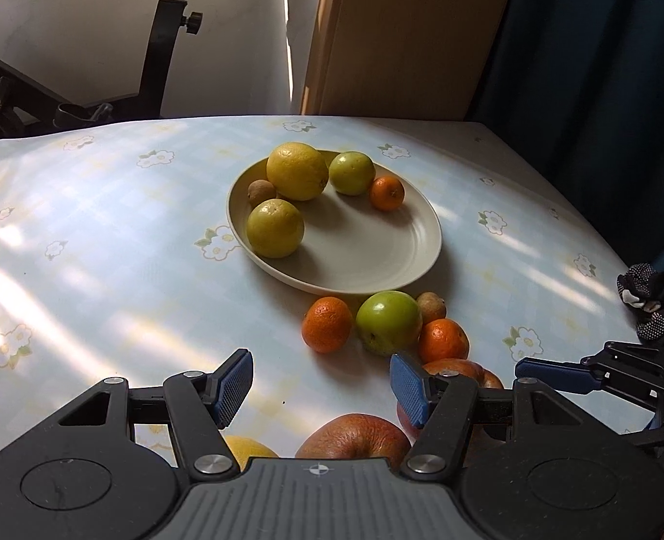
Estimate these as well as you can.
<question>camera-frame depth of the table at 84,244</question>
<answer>27.1 centimetres.</answer>
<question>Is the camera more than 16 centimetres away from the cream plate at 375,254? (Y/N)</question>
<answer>Y.</answer>
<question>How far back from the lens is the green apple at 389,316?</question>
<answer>23.6 centimetres.</answer>
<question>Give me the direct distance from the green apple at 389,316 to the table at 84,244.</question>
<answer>26.9 centimetres.</answer>
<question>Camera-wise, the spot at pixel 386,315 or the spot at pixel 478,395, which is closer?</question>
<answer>The spot at pixel 478,395.</answer>
